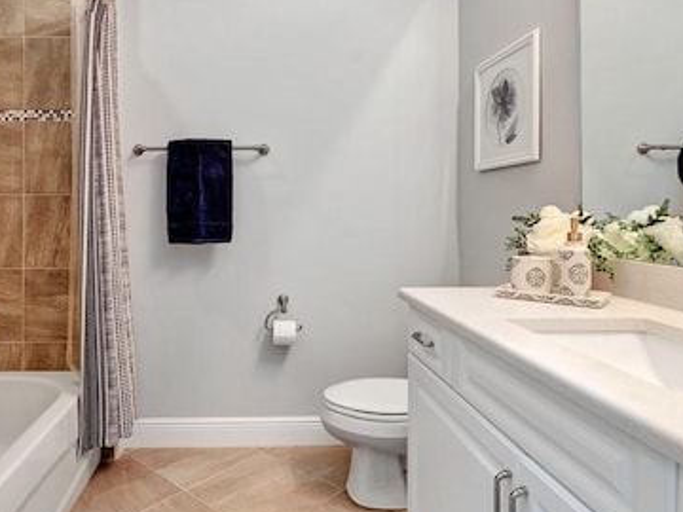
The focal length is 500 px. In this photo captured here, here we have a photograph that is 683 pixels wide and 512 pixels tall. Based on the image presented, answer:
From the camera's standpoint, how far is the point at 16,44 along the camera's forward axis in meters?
1.84

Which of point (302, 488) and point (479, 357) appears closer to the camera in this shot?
point (479, 357)

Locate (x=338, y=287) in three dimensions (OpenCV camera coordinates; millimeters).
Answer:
(-33, 138, 2383)

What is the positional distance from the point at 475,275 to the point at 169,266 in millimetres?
1351

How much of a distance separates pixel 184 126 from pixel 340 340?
1221mm

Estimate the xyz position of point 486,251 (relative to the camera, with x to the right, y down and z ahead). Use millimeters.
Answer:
(574, -30, 2229)

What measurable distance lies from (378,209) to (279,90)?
714 millimetres

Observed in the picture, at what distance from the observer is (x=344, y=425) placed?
187cm

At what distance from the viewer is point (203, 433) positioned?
7.55 feet

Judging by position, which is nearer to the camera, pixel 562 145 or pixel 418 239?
pixel 562 145

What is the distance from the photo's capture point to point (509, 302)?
137 cm

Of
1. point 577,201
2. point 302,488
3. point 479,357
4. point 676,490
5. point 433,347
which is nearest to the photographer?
point 676,490

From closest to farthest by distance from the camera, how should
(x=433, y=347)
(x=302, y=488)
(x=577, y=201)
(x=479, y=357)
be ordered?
(x=479, y=357) → (x=433, y=347) → (x=577, y=201) → (x=302, y=488)

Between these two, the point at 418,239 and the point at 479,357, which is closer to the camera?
the point at 479,357

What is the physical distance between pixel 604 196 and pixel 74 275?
5.98ft

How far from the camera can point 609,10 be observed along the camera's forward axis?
4.75ft

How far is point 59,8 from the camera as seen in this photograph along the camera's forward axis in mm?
1835

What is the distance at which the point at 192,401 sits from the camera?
7.53ft

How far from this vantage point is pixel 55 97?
189cm

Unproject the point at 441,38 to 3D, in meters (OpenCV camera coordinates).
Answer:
(0.44, -1.00, 2.35)

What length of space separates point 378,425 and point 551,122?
1163 mm

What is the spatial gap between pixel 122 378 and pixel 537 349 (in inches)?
60.7

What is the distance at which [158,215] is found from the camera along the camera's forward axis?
2.19 metres
